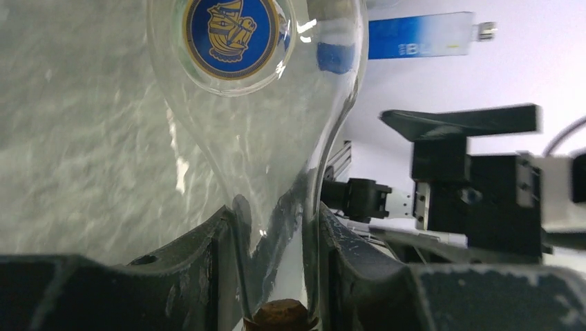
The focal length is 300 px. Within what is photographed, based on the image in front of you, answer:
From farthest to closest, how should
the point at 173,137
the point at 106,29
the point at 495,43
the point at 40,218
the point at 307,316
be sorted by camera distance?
the point at 495,43, the point at 173,137, the point at 106,29, the point at 40,218, the point at 307,316

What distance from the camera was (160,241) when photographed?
11.33 inches

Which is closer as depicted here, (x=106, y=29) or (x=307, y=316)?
(x=307, y=316)

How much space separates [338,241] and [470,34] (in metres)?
0.62

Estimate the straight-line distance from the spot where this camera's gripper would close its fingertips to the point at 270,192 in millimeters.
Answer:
30

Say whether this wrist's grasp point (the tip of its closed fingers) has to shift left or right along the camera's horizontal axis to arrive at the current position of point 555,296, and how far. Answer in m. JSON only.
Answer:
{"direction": "right", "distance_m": 0.034}

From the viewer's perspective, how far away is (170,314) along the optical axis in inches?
2.31

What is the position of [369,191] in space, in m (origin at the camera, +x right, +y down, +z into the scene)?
(0.152, 0.047, 0.587)

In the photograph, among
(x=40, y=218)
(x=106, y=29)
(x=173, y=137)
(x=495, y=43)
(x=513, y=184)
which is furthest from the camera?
(x=495, y=43)

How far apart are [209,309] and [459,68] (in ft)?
2.70

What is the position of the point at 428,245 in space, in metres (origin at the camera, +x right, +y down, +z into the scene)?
(0.102, 0.058, 0.222)

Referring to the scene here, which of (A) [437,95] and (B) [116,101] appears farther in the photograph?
(A) [437,95]

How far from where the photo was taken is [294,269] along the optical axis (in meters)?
0.12

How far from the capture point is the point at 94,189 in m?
0.22

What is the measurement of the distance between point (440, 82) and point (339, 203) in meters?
0.42

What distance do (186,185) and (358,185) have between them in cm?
37.8

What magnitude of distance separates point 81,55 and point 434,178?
30.1cm

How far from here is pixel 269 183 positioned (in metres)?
0.12

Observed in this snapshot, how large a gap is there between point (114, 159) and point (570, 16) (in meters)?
0.87

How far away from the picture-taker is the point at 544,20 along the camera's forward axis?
0.63 m

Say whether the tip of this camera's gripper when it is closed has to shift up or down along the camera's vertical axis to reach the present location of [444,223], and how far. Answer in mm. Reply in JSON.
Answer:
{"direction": "down", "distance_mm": 34}

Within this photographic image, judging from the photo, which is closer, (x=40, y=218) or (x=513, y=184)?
(x=40, y=218)

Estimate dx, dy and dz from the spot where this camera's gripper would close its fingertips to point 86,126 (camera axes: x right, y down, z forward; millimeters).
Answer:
(-144, -47, 66)

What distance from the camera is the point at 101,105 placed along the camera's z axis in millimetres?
223

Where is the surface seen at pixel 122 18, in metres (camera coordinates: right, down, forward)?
(-0.133, -0.117, 0.231)

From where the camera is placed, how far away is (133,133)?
24.9 cm

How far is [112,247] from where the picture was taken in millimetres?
243
